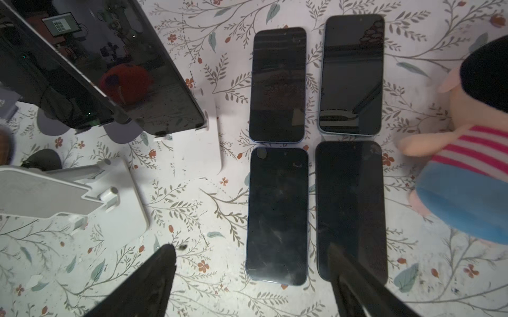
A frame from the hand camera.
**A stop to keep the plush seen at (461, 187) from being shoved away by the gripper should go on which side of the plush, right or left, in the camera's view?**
right

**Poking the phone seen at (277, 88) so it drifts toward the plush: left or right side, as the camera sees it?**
left

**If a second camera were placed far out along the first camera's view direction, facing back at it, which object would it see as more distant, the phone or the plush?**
the plush

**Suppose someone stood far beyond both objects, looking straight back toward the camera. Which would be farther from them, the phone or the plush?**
the plush

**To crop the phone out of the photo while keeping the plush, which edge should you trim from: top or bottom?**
top

